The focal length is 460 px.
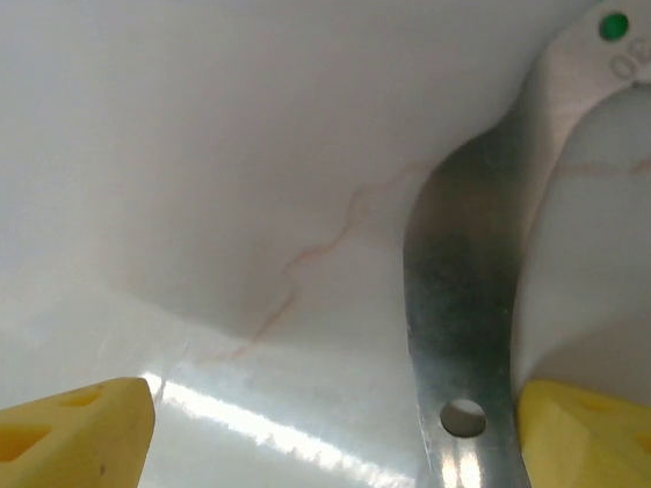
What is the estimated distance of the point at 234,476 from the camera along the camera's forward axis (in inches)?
4.49

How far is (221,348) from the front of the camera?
0.106 metres

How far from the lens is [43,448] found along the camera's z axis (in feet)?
0.213

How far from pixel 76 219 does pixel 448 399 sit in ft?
0.307

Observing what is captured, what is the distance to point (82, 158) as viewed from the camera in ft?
0.339

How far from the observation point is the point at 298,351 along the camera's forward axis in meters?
0.101

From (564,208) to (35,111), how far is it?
0.374 ft

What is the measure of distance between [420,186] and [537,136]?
22 mm

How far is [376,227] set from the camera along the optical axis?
0.293 feet

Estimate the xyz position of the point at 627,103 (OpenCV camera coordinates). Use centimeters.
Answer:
(5.0, -2.3, 7.3)

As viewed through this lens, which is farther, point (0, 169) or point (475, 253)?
point (0, 169)

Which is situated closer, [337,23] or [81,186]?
[337,23]

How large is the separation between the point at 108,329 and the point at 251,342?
3.8 centimetres

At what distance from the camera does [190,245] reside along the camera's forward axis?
101 mm

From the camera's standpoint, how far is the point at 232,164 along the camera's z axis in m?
0.094

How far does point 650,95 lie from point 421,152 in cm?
3.7

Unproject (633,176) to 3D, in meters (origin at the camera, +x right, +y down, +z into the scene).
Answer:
(0.052, -0.011, 0.076)

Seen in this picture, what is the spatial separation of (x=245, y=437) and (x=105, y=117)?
0.081m

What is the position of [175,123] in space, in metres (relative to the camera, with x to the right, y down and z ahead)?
(-0.031, -0.025, 0.095)

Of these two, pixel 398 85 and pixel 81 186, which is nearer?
pixel 398 85

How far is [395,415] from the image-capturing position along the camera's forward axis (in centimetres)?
9.8
